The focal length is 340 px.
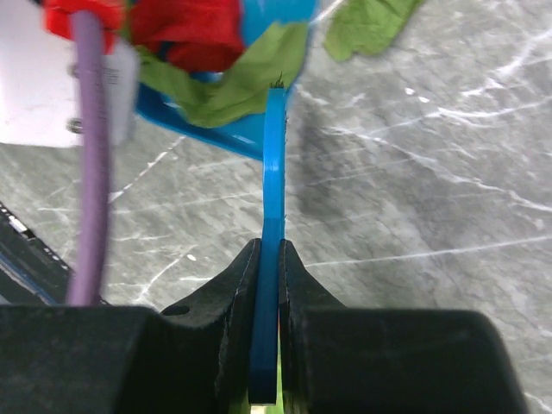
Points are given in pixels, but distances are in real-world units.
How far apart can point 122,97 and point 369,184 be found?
0.174 m

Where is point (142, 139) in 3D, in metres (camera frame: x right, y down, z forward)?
(-0.110, -0.052, 0.268)

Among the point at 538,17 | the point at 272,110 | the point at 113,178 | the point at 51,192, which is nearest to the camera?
the point at 272,110

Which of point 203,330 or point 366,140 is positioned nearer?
point 203,330

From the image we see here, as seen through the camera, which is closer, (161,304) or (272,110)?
(272,110)

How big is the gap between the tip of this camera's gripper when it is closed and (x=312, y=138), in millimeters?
115

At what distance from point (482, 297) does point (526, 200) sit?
8.8 centimetres

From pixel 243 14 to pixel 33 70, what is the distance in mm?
138

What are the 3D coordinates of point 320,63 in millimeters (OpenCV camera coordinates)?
(24, -90, 216)

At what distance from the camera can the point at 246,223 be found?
284mm

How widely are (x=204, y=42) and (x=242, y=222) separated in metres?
0.138

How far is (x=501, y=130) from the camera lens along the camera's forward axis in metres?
0.212

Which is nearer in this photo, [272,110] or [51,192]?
[272,110]

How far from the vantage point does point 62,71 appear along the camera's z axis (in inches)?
4.39

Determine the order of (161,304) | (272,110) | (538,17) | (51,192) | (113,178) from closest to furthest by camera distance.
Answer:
(272,110), (538,17), (113,178), (51,192), (161,304)

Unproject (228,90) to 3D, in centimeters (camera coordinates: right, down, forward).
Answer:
(-3.5, -7.5, 22.2)

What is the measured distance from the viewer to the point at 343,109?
0.742 ft

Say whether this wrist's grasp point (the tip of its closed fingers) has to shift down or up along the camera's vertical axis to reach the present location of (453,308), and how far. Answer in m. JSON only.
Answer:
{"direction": "down", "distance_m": 0.068}

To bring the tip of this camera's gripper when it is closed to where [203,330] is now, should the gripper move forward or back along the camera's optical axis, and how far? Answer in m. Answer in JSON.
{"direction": "back", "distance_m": 0.103}

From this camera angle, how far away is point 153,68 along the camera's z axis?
202 mm

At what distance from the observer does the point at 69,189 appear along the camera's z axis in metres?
0.307

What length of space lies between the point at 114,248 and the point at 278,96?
25.4cm

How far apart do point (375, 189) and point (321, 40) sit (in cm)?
10.7

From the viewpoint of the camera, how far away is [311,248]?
282 millimetres

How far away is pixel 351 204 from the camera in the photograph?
0.257 metres

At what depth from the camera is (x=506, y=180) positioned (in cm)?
22.5

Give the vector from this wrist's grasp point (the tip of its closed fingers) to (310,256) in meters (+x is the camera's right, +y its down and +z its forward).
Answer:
(0.029, 0.025, 0.137)
